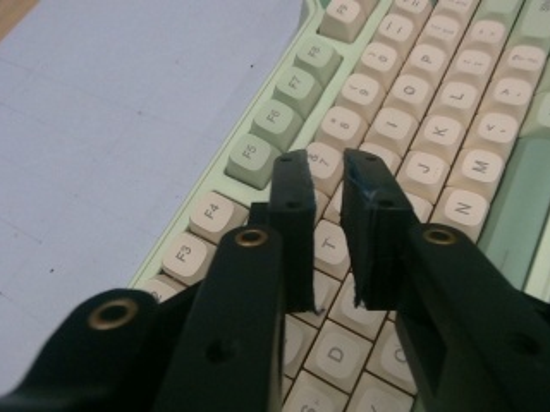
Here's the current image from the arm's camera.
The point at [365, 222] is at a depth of 8.6cm.
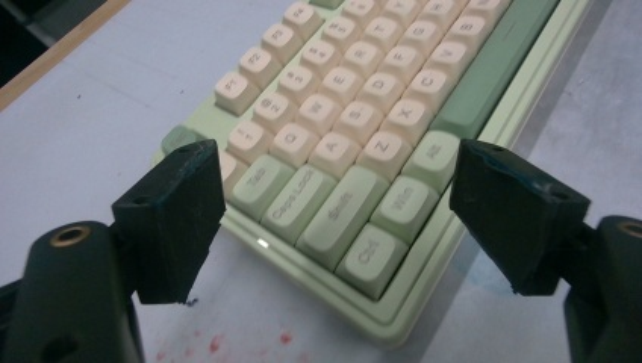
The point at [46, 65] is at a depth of 33.3cm.
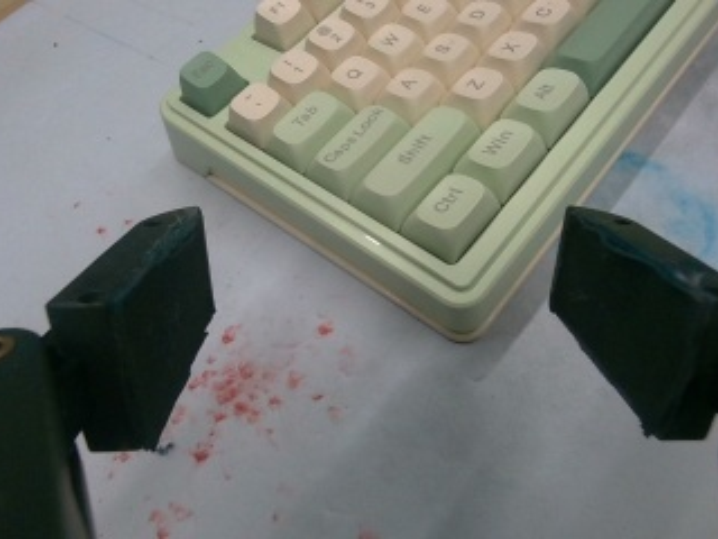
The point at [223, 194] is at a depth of 19.2cm.
